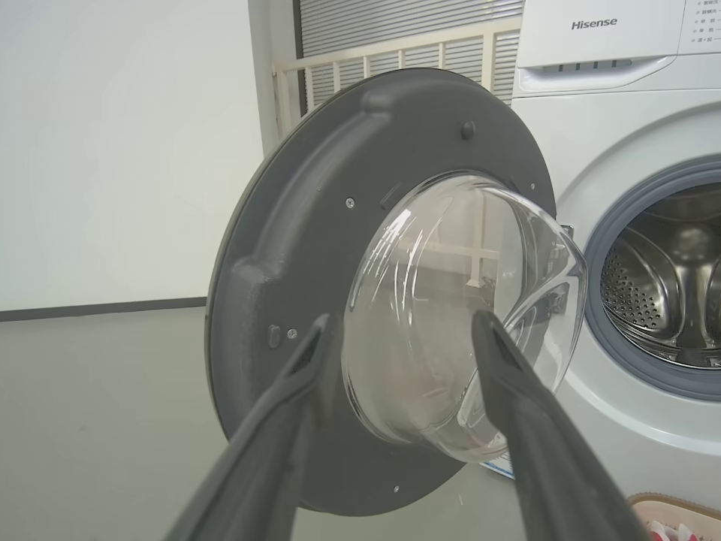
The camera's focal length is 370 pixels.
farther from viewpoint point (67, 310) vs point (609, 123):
point (67, 310)
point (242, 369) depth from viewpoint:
0.253 metres
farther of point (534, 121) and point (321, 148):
point (534, 121)
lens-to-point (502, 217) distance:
0.332 metres
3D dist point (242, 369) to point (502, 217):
0.253 metres
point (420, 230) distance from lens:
0.290 metres
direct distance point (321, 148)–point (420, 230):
0.097 metres
